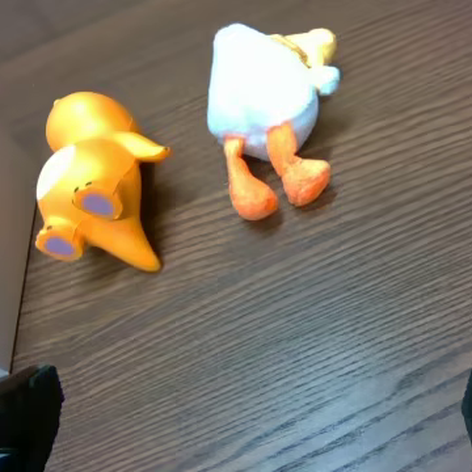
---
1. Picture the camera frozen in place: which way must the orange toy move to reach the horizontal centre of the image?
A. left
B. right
B. right
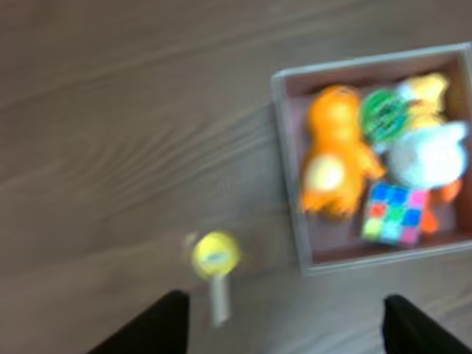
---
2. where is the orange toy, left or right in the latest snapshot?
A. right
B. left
A. right
